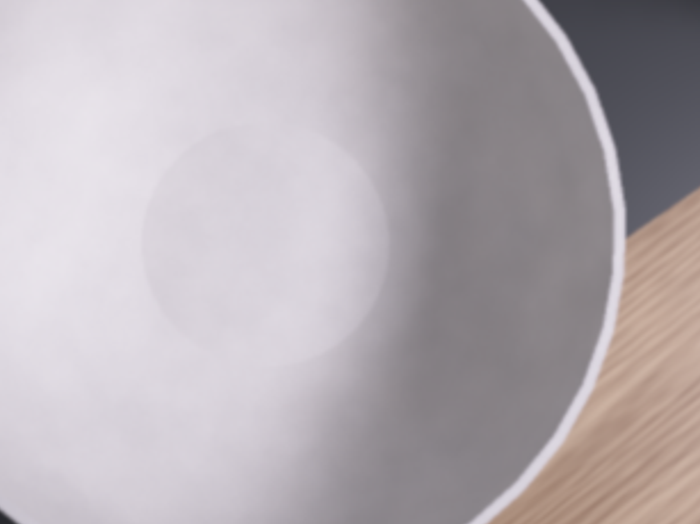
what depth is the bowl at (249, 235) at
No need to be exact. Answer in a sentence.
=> The camera is 367 millimetres from the bowl at (249, 235).
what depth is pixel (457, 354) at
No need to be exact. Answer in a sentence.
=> The camera is 357 millimetres from pixel (457, 354).
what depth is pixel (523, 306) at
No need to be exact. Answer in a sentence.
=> The camera is 346 millimetres from pixel (523, 306).
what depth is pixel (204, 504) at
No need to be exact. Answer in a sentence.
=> The camera is 337 millimetres from pixel (204, 504).
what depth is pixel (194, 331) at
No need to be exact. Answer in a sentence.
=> The camera is 365 millimetres from pixel (194, 331).
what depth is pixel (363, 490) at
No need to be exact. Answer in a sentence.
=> The camera is 340 millimetres from pixel (363, 490).
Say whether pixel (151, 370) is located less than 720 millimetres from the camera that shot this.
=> Yes
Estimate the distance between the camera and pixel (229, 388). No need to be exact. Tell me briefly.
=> About 364 millimetres.
